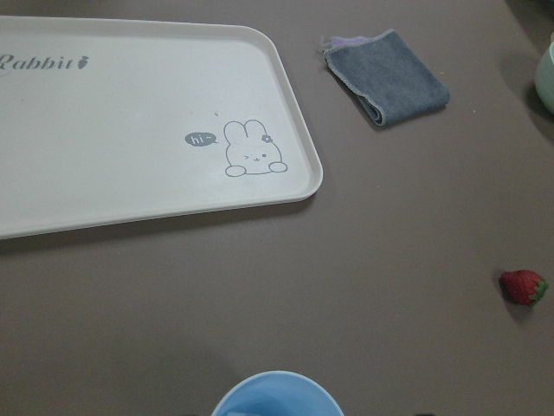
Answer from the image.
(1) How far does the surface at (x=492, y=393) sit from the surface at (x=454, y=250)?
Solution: About 12.5 cm.
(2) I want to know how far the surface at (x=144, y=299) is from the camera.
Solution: About 28.7 cm.
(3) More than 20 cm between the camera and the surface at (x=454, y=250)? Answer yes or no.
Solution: Yes.
